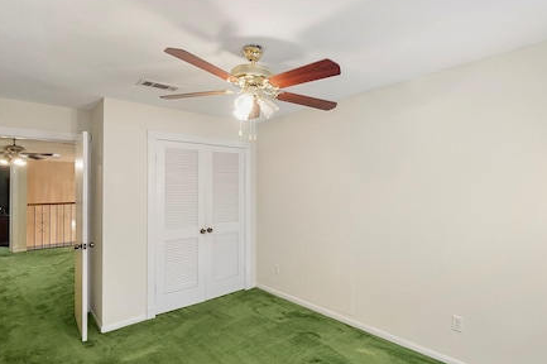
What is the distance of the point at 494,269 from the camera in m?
2.31

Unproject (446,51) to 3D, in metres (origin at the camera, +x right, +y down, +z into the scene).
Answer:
(1.26, -0.94, 2.29)

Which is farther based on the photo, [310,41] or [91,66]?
[91,66]

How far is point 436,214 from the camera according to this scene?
2667 mm

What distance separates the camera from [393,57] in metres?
2.40

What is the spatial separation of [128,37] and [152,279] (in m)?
2.61

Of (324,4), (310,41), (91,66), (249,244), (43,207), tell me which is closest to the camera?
(324,4)

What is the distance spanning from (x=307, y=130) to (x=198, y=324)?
2545 mm

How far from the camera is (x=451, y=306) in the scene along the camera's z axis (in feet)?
8.30

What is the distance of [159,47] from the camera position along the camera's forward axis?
229 cm

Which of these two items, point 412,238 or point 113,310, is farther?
point 113,310

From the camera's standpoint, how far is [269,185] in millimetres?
4446

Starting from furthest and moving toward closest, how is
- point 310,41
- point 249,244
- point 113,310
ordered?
1. point 249,244
2. point 113,310
3. point 310,41

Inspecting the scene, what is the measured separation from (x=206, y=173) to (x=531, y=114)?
3.39 m

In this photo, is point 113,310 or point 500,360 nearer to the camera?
point 500,360

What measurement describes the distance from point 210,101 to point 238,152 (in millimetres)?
1083

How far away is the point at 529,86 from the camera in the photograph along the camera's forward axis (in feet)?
7.19

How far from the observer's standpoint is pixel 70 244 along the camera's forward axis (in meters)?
8.44

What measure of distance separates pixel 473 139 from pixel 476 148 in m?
0.08

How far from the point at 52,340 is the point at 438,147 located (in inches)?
159

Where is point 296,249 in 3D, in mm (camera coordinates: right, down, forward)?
(307, 880, 4015)

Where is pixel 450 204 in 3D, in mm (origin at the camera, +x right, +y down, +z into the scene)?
(1492, 193, 2579)

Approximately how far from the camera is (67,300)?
168 inches
